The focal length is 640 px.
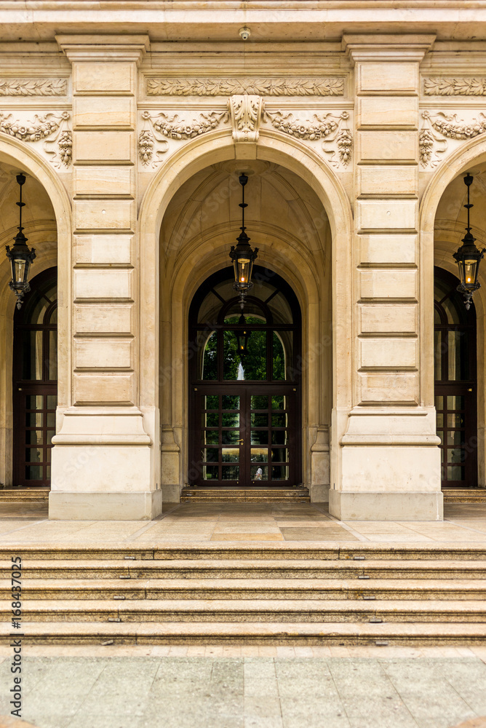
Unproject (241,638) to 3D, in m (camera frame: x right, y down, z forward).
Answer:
(-0.01, 2.43, 5.64)

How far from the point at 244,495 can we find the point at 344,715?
7.87 m

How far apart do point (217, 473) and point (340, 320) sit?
5.59 metres

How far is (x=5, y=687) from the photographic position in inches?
190

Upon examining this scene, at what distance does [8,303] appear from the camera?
13.0 m

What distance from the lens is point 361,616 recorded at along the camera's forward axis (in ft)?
19.4

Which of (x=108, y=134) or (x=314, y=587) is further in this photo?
(x=108, y=134)

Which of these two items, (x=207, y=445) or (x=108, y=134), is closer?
(x=108, y=134)

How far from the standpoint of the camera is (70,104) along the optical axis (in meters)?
9.48

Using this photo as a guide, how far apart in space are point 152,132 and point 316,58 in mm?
2716

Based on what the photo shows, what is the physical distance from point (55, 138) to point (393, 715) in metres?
8.60

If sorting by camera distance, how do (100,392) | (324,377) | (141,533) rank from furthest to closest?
(324,377) → (100,392) → (141,533)

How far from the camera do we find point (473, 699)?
15.1ft

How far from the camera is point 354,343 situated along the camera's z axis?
9266mm

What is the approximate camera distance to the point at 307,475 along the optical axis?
12.7m

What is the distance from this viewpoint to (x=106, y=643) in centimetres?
563

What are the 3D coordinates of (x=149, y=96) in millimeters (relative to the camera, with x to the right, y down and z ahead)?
(-1405, -4019, 9586)

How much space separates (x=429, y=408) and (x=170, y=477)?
5346 mm

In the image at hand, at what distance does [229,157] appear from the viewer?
997 cm

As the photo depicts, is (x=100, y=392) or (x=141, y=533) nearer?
(x=141, y=533)

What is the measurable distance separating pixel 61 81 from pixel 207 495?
757 cm

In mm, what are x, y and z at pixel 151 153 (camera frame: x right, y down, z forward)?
(-1360, -3138, 9500)

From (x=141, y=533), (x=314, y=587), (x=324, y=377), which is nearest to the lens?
(x=314, y=587)
